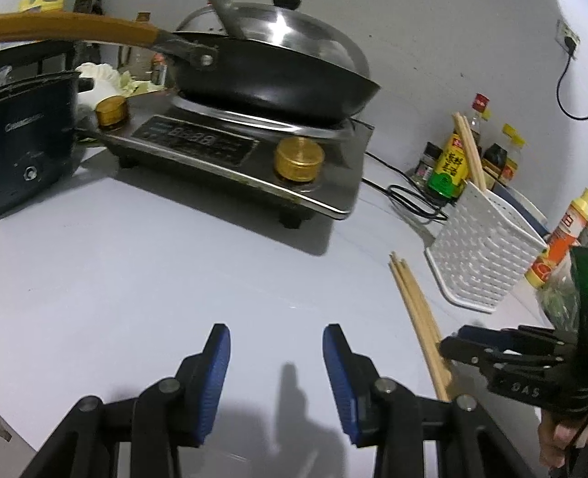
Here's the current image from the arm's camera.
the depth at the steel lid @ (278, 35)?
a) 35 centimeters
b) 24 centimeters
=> b
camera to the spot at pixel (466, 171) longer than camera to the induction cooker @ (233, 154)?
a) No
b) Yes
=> b
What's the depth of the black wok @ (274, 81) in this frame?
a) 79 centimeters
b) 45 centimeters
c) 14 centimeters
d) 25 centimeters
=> d
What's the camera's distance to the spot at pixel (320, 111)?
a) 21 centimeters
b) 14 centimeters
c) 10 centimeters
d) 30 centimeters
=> d
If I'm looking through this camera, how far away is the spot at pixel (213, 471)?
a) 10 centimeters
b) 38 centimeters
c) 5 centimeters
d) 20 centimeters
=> a
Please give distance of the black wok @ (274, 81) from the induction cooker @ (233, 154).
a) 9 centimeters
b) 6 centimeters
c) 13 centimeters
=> a
